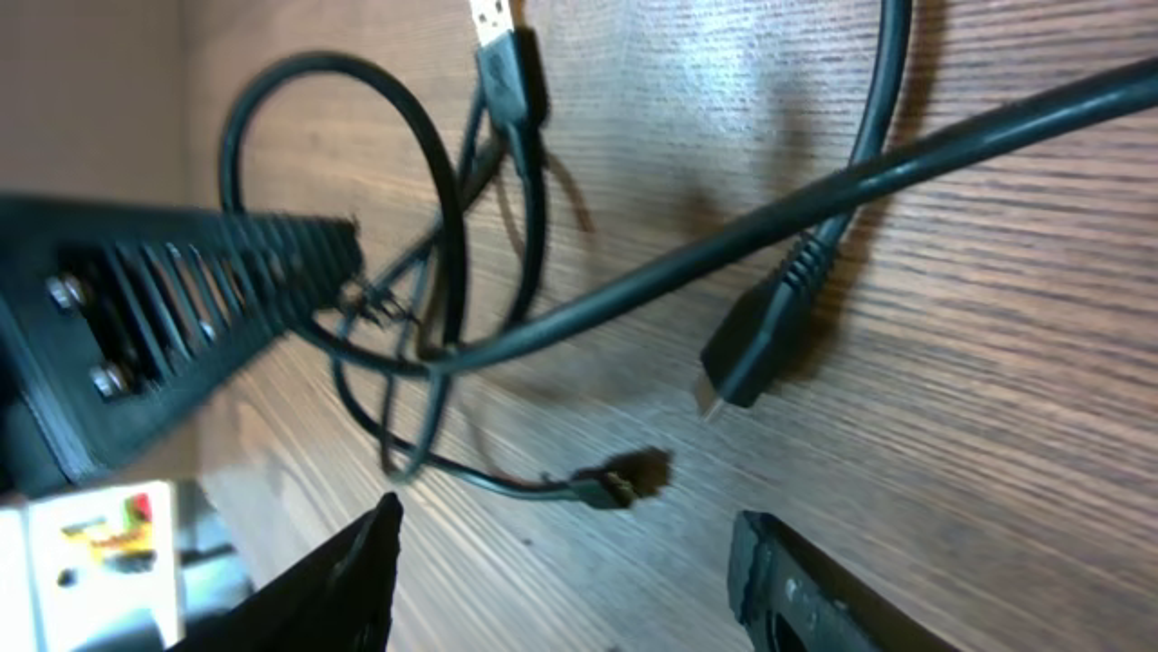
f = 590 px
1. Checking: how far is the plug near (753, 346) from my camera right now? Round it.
Roughly 14 cm
